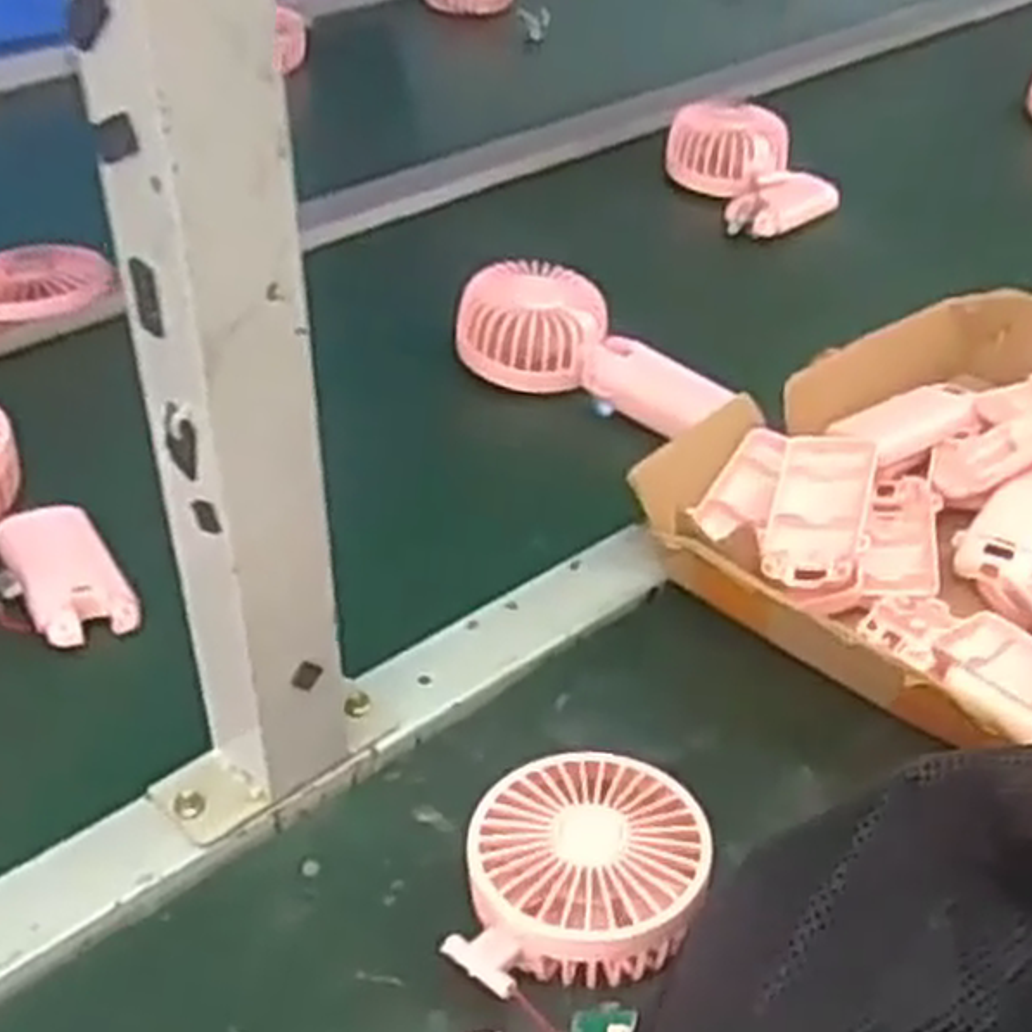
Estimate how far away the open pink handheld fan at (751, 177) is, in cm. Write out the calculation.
Endpoints: (672, 182), (832, 183)
Actual size ≈ 11.9 cm
Size in pixels = √((832 - 672)² + (183 - 182)²) = 160 px
Focal length ≈ 1340 px
Distance = focal length · actual size / size in pixels = 1340 · 11.9 / 160 = 99.7 cm
